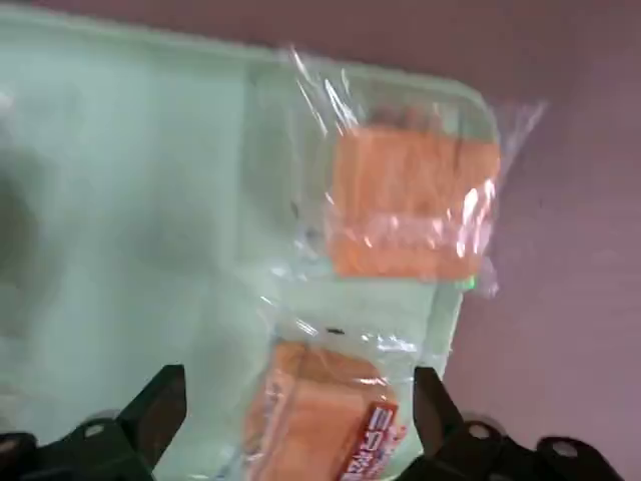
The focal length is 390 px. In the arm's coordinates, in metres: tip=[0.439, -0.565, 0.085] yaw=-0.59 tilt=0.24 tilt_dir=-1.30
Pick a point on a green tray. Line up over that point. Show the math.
Green tray: pixel (131, 229)
Spot straight below the gripper: (284, 290)
Error right in the image ≈ -0.082 m
Error up in the image ≈ 0.042 m
Image right, in the arm's axes = (cos(yaw), sin(yaw)) = (cos(-0.59), sin(-0.59)) = (0.831, -0.556)
Image up, in the arm's axes = (-sin(yaw), cos(yaw)) = (0.556, 0.831)
Move = error right * image right + error up * image up = -0.082 * (0.831, -0.556) + 0.042 * (0.556, 0.831) = (-0.045, 0.080) m
Goal = tip + move = (0.439, -0.565) + (-0.045, 0.080) = (0.394, -0.485) m
Length of the move = sqrt((-0.045)^2 + 0.080^2) = 0.092 m
Lined up to begin with (within 0.02 m)? 0.092 >= 0.02, so no
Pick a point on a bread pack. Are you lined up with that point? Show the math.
Bread pack: pixel (331, 421)
Spot straight below the gripper: (284, 290)
Error right in the image ≈ 0.022 m
Error up in the image ≈ -0.071 m
Image right, in the arm's axes = (cos(yaw), sin(yaw)) = (cos(-0.59), sin(-0.59)) = (0.831, -0.556)
Image up, in the arm's axes = (-sin(yaw), cos(yaw)) = (0.556, 0.831)
Move = error right * image right + error up * image up = 0.022 * (0.831, -0.556) + (-0.071) * (0.556, 0.831) = (-0.021, -0.071) m
Goal = tip + move = (0.439, -0.565) + (-0.021, -0.071) = (0.418, -0.636) m
Length of the move = sqrt((-0.021)^2 + (-0.071)^2) = 0.074 m
Lined up (within 0.02 m)? 0.074 >= 0.02, so no
